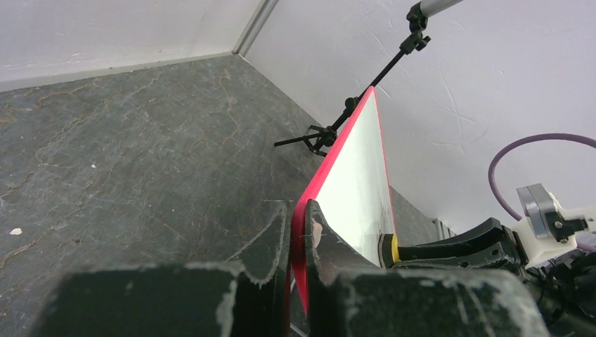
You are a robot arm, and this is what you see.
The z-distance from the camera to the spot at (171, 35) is 54.8 centimeters.
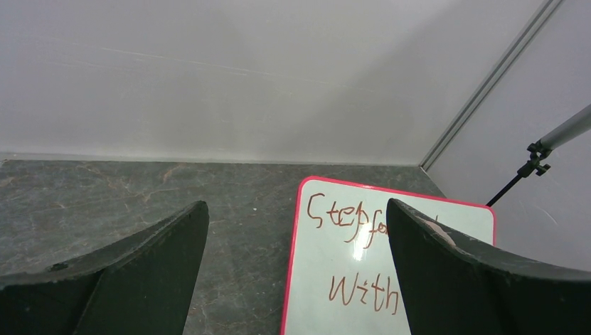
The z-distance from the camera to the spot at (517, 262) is 7.5 centimeters.
